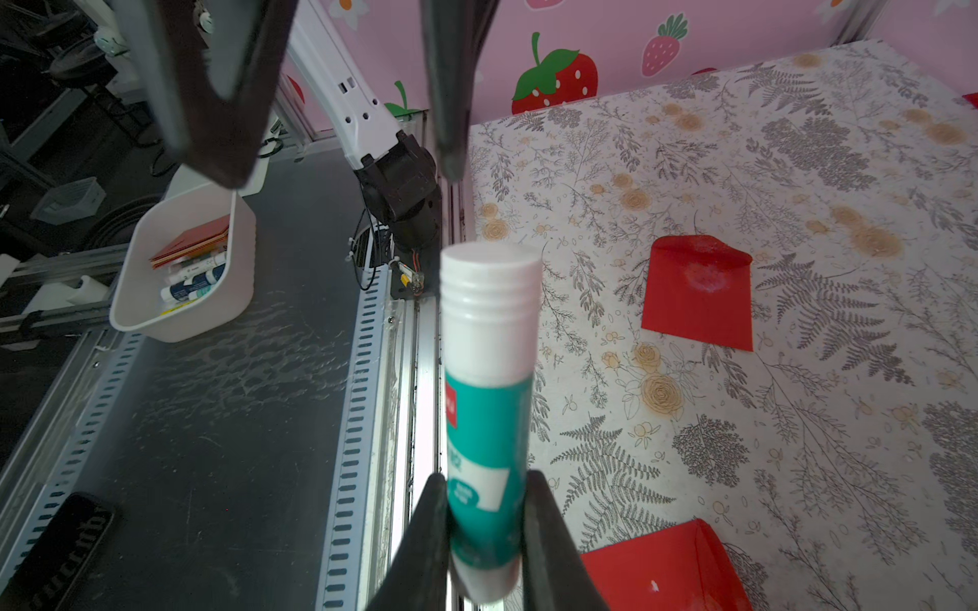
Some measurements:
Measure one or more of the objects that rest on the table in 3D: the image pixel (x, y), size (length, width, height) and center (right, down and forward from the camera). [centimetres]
- red envelope: [698, 287], [10.7, 10.7, 2.2], [23.5, -1.9, 38.2] cm

